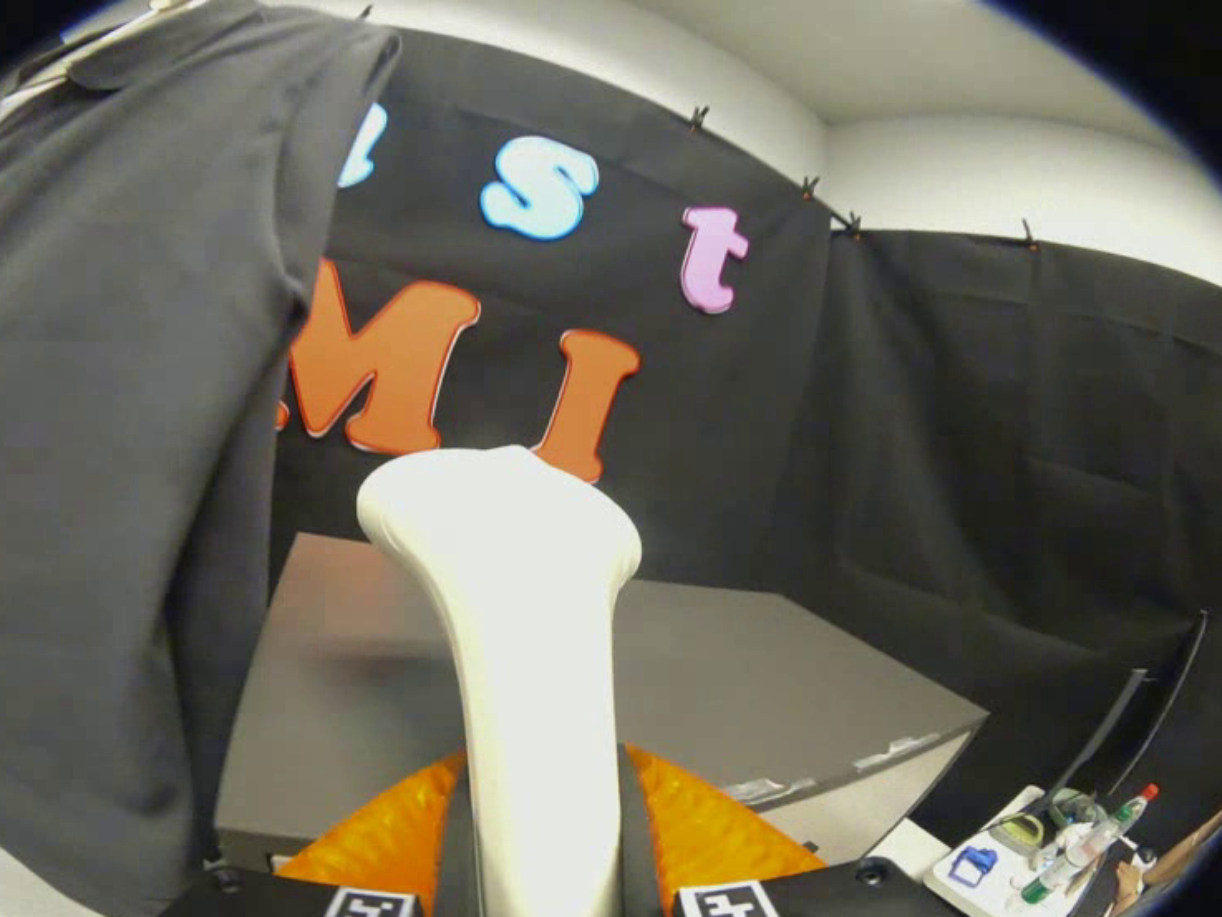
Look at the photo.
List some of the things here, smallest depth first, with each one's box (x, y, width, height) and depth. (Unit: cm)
blue letter: [481, 136, 118, 104]; 74.6 cm
orange letter: [290, 260, 189, 194]; 76.9 cm
orange letter: [534, 330, 106, 153]; 89.7 cm
pink letter: [680, 207, 68, 106]; 90.5 cm

